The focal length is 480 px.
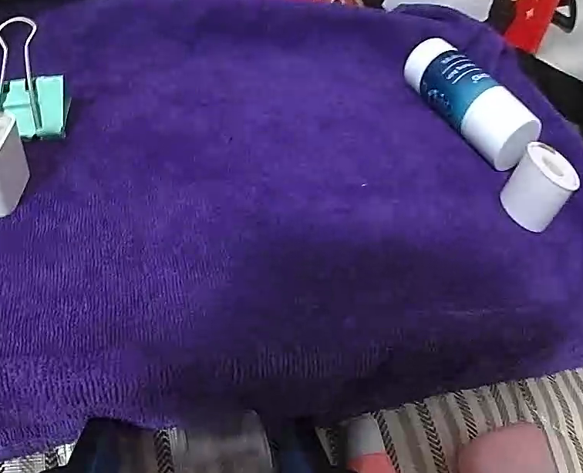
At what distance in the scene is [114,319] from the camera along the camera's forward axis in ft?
0.43

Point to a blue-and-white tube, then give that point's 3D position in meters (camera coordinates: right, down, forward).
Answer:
[470,102], at (0.091, -0.068, 0.219)

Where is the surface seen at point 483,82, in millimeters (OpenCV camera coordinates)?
(99, -80, 220)

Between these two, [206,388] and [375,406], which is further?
[375,406]

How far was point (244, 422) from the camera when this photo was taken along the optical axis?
4.55 inches

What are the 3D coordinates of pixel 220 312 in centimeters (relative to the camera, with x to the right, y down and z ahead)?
(-2.1, 2.3, 14.0)

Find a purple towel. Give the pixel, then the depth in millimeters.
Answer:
(207, 235), 158 millimeters

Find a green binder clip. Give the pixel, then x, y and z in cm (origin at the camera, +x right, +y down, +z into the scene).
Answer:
[25,102], at (-10.5, -6.0, 16.8)

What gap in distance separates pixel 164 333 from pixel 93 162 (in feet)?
0.26

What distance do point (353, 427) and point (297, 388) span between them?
3.2 centimetres

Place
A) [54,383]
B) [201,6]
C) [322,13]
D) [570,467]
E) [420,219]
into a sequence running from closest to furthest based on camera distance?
[54,383], [570,467], [420,219], [201,6], [322,13]

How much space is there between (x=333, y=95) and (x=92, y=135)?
0.12 meters

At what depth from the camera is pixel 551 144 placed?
0.23 metres

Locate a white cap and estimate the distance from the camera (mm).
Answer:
(539, 185), 189 mm

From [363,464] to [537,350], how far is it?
66 mm

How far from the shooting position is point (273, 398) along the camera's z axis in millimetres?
101

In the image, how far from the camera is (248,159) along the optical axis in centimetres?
18.7

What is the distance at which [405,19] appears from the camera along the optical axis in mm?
261

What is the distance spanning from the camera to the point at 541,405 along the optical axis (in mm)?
148

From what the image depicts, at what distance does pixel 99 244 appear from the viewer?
14.6 centimetres

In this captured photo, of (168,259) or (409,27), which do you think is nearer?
(168,259)
